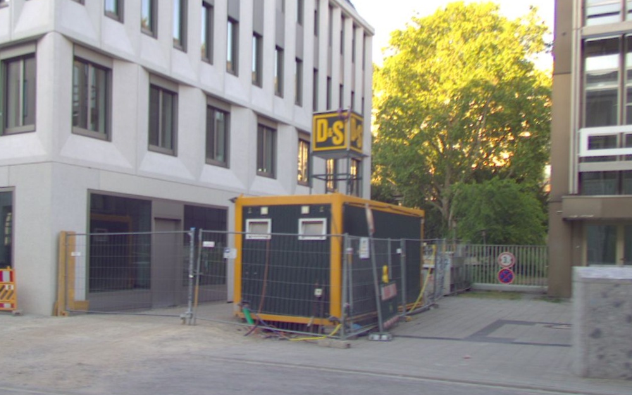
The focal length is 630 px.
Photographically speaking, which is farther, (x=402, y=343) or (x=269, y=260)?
(x=269, y=260)

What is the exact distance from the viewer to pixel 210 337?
456 inches

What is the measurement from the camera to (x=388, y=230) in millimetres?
15502

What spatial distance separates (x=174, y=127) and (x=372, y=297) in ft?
30.1

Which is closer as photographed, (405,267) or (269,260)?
(269,260)

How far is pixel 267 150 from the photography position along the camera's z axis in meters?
25.0

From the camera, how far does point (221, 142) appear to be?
2189 centimetres

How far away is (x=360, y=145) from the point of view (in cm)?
1610

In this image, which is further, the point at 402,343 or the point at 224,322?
the point at 224,322

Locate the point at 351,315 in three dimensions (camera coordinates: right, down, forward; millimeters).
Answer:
(717, 2399, 13262)

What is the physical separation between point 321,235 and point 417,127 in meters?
49.4

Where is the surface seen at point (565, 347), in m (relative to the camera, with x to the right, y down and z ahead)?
(4.29, 2.57, 11.54)

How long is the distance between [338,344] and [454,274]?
12361 millimetres

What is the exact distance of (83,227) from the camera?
14.9 meters

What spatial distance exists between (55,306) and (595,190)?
63.1ft

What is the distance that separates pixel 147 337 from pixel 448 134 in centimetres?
5329

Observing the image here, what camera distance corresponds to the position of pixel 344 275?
502 inches

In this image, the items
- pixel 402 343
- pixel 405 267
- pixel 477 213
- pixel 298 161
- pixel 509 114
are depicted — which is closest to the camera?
pixel 402 343

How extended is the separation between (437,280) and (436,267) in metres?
3.51

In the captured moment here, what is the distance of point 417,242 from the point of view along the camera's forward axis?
1681cm

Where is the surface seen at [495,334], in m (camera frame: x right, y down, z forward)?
(3.69, 2.82, 13.69)

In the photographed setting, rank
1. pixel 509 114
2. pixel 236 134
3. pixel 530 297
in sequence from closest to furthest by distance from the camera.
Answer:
pixel 236 134
pixel 530 297
pixel 509 114

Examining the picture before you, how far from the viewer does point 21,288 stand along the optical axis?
14.3m
